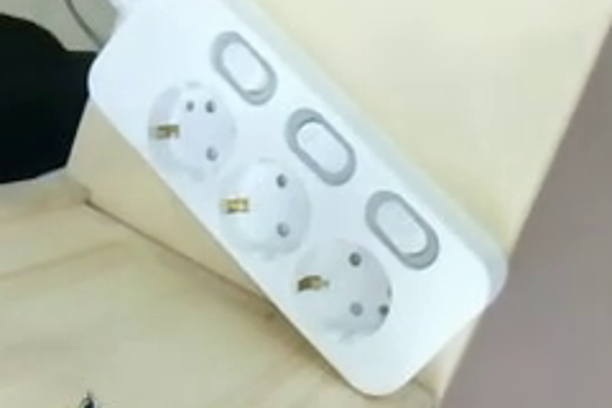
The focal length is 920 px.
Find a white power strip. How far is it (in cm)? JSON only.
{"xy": [363, 253], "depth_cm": 33.7}
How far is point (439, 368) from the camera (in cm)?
36.1
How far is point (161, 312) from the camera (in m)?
0.337
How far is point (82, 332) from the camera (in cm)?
29.8
